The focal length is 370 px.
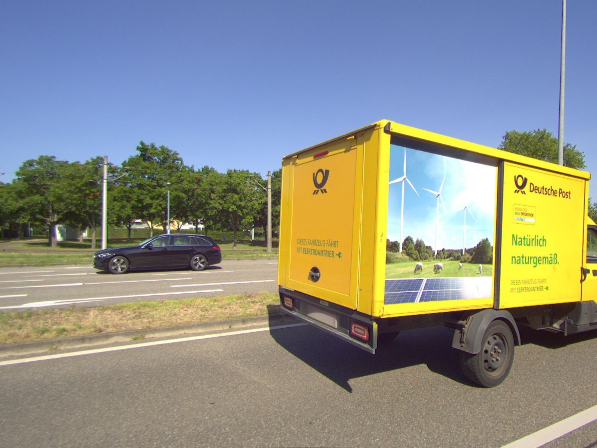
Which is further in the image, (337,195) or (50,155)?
(50,155)

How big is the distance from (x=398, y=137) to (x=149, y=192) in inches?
1431

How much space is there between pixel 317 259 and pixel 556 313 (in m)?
3.31

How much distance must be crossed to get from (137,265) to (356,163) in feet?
42.6

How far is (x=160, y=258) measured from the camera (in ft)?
46.7

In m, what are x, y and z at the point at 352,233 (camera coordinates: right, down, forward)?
(0.41, 0.06, 2.73)

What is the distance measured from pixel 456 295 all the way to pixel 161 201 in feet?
118

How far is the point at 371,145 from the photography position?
9.26ft

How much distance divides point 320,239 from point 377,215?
548mm

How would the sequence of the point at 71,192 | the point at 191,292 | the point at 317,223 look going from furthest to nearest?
the point at 71,192, the point at 191,292, the point at 317,223

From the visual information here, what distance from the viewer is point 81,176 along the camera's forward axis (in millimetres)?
37183

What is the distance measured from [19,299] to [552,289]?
363 inches

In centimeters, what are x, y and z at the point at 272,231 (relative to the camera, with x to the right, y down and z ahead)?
(-17, 5, 243)

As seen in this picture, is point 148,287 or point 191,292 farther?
point 148,287

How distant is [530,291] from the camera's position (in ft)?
12.4

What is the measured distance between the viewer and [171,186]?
35600 mm

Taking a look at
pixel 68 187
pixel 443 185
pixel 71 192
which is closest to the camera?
pixel 443 185

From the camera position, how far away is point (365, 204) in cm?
279

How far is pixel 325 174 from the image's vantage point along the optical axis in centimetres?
262

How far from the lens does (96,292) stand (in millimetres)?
8366

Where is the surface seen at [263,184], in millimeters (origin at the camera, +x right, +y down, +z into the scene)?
(-224, -245, 2381)

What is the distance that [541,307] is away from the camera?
4.05 metres

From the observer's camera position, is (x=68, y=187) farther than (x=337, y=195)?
Yes
